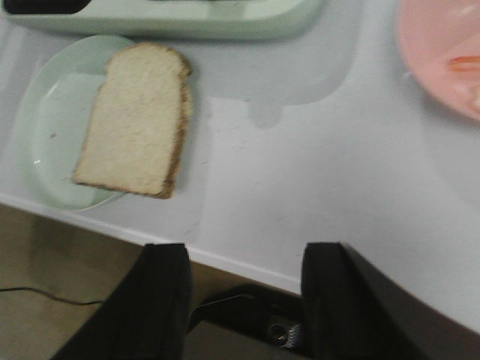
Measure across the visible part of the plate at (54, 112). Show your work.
Real size ≈ 17.5 cm
Edges: (64, 209), (76, 42)
Size in pixels = √((76 - 64)² + (209 - 42)²) = 167 px
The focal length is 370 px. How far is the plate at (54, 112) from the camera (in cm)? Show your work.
Distance from the camera = focal length × real size / size in pixels = 370 × 17.5 / 167 = 38.8 cm
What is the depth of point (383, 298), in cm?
7.8
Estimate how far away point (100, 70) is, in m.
0.371
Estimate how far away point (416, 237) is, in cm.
23.7
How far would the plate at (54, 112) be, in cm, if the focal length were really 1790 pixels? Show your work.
Distance from the camera = focal length × real size / size in pixels = 1790 × 17.5 / 167 = 187.6 cm
